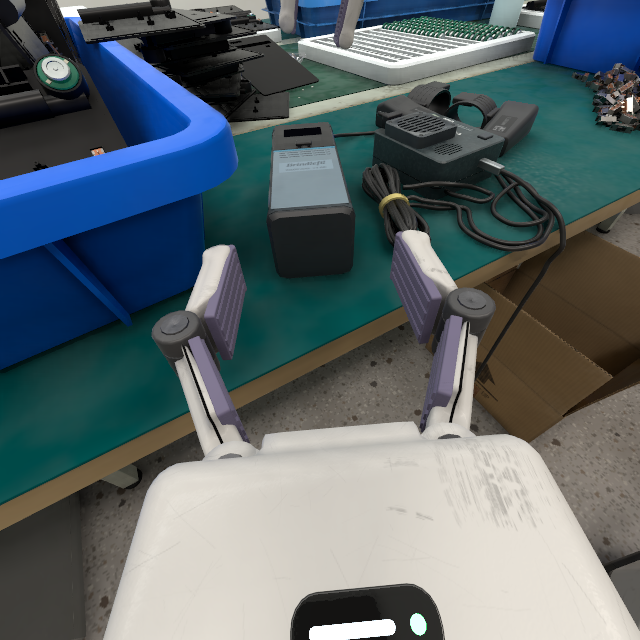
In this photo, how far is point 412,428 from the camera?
63mm

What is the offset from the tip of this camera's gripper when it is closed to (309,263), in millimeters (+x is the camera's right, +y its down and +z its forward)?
(-6, -17, 67)

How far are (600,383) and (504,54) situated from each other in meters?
0.620

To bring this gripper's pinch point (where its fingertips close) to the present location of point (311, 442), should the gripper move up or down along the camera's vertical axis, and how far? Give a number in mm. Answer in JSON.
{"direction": "down", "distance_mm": 44}

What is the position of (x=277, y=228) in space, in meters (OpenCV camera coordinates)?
(-0.025, -0.053, 0.181)

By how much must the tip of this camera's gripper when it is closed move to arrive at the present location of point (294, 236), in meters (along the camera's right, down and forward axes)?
(-0.015, -0.030, 0.051)

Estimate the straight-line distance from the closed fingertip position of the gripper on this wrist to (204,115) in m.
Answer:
0.095

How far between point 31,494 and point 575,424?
114.8 centimetres

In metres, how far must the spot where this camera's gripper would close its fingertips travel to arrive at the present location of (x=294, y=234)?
0.060

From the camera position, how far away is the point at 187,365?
9.4 centimetres

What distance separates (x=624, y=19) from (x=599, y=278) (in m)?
0.588

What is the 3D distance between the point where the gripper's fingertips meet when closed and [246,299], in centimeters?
8.3

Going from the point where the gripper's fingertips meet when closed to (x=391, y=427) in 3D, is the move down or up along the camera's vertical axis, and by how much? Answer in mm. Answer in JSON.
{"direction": "down", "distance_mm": 42}

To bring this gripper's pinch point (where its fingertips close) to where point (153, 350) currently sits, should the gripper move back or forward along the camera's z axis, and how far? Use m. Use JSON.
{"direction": "forward", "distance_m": 0.045}

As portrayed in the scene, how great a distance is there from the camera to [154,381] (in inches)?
6.55

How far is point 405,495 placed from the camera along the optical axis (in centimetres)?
5.0

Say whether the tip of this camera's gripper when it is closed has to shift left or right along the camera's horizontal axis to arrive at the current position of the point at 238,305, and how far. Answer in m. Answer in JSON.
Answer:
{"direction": "left", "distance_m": 0.034}

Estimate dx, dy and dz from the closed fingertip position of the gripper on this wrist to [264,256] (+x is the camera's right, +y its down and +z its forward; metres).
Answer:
(-0.040, -0.027, 0.095)

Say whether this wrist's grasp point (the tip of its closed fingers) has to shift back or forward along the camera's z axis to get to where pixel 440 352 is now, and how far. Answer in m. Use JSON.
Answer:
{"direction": "back", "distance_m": 0.045}

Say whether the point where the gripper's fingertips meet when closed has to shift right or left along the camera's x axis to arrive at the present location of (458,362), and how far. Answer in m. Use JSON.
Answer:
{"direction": "right", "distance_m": 0.038}
